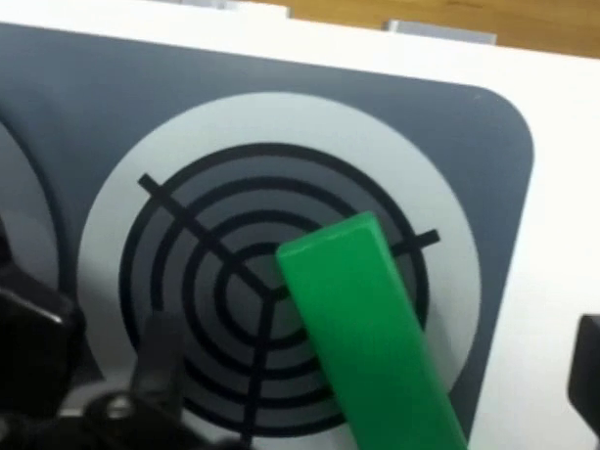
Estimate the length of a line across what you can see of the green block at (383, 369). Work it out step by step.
Physical size ≈ 2.8 cm
Endpoints: (333, 390), (427, 351)
Size in the image = √((427 − 333)² + (390 − 351)²) = 102 px
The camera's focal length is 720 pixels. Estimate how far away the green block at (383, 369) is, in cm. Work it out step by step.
Distance from the camera = focal length × physical size / size in the image = 720 × 2.8 / 102 = 19.8 cm
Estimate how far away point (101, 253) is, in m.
0.218
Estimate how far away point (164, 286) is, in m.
0.217
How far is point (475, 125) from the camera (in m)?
0.193
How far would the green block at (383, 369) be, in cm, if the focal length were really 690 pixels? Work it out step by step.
Distance from the camera = focal length × physical size / size in the image = 690 × 2.8 / 102 = 18.9 cm
